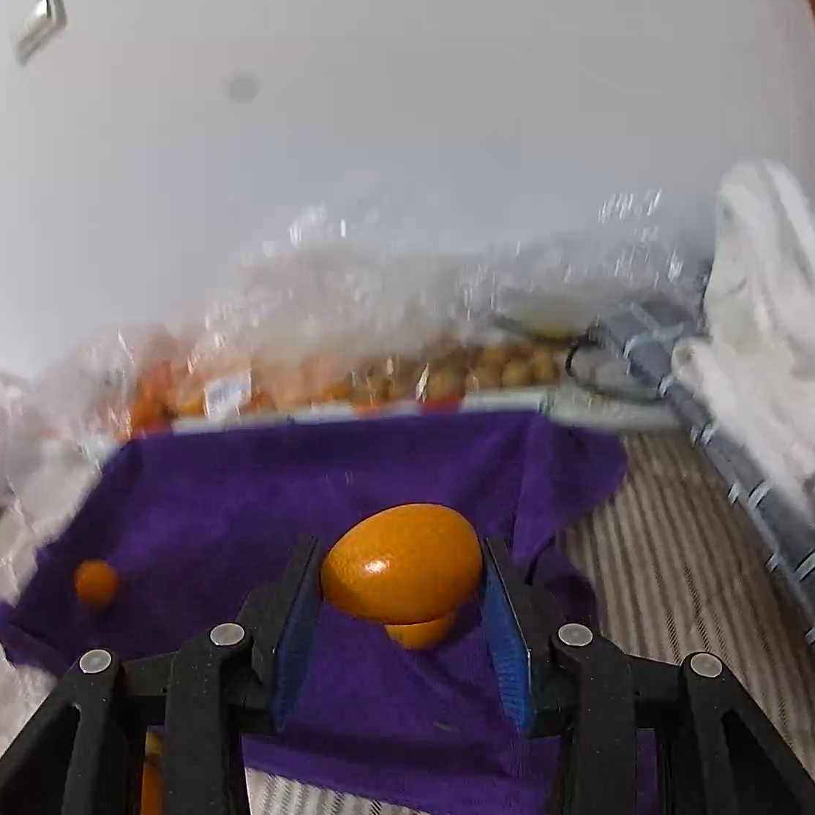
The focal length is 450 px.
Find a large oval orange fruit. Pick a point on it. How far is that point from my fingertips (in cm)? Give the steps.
Where the fingertips would meet: at (403, 557), depth ≈ 12.9 cm
Large oval orange fruit: at (402, 571), depth ≈ 9.6 cm
Forward = object depth − fingertip depth = 9.6 − 12.9 = -3.3 cm
Right of the fingertips ≈ -0.1 cm
Down from the fingertips ≈ -0.6 cm
Distance = √(forward² + right² + down²) = √((-3.3)² + (-0.1)² + (-0.6)²) = 3.4 cm
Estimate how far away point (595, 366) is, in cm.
29.8
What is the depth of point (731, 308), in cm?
22.5
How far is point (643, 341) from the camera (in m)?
0.249
